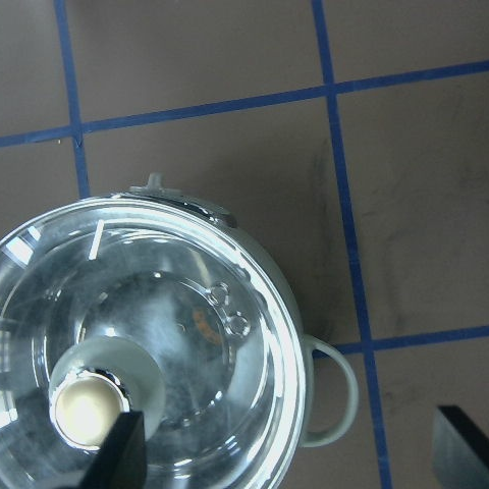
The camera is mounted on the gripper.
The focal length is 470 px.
<question>how far to strafe and how far to raise or lower to aim at the lid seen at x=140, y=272
1. left by 10.2 cm; up by 1.5 cm 2. right by 10.2 cm; up by 1.5 cm</question>
<answer>1</answer>
<question>How far is it, along the gripper's heading, from the fingertips to the lid?
1. 41.5 cm 2. 12.2 cm 3. 22.5 cm</question>
<answer>3</answer>
